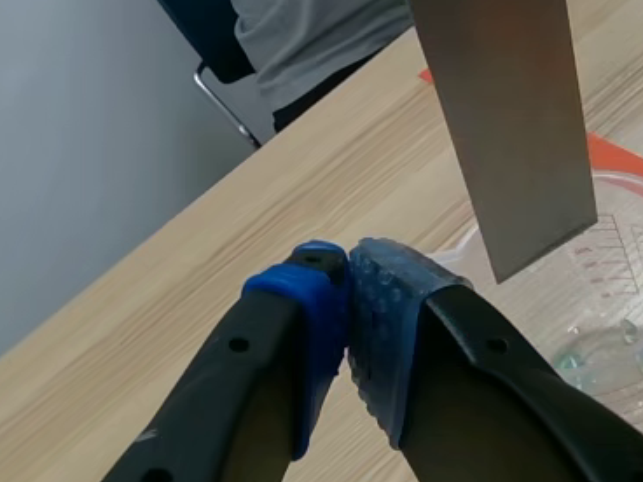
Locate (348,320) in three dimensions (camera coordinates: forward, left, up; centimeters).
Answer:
(12.1, -0.5, -1.4)

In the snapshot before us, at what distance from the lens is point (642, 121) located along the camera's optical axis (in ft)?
1.31

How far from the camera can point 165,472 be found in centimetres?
6.7

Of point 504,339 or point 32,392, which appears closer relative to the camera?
point 504,339

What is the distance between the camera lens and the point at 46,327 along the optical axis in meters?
0.55

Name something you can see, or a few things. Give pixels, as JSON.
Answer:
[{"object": "plate", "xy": [490, 39]}, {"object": "beaker", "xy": [629, 290]}]

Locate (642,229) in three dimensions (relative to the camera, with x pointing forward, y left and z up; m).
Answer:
(0.271, -0.124, 0.004)

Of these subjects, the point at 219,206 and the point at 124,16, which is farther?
the point at 124,16

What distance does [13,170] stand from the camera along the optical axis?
788mm

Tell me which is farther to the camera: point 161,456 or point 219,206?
point 219,206

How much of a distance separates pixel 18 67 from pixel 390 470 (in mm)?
692

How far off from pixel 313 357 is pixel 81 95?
85.5 cm

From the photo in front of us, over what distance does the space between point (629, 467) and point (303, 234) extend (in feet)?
1.34

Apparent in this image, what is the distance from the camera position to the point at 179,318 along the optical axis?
0.48 metres

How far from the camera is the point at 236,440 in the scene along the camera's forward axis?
73mm

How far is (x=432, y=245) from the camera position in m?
0.41

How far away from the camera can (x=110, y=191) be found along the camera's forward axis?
911 millimetres

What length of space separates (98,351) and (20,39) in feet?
1.60
